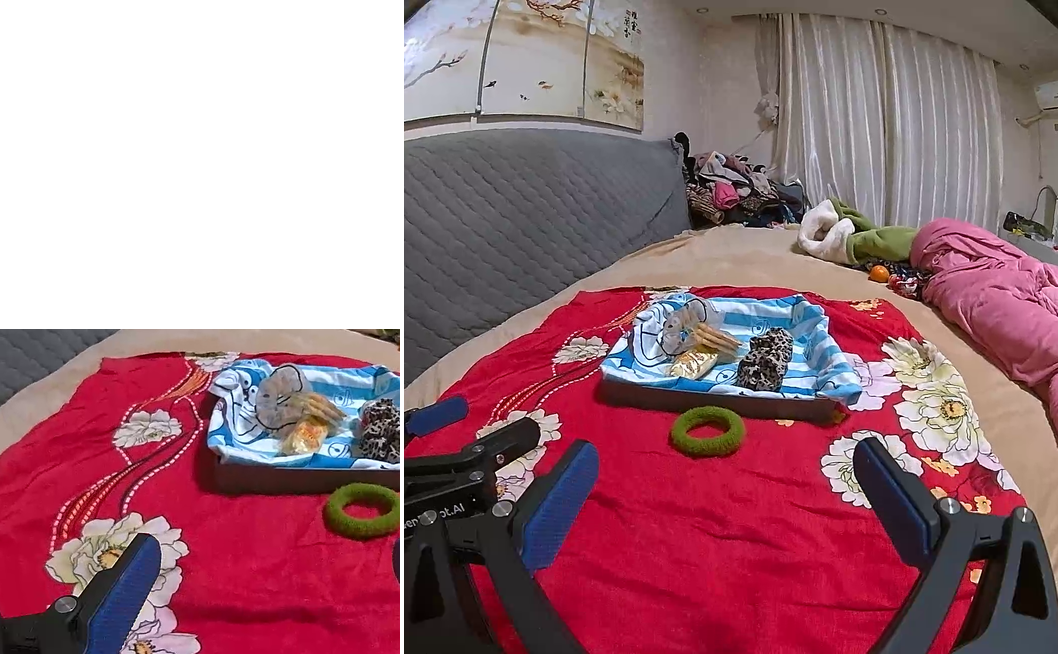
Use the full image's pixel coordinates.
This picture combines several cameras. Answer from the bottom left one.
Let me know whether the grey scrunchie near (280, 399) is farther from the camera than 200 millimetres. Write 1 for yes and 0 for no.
1
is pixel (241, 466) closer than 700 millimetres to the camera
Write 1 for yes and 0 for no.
1
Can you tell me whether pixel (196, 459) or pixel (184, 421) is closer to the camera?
pixel (196, 459)
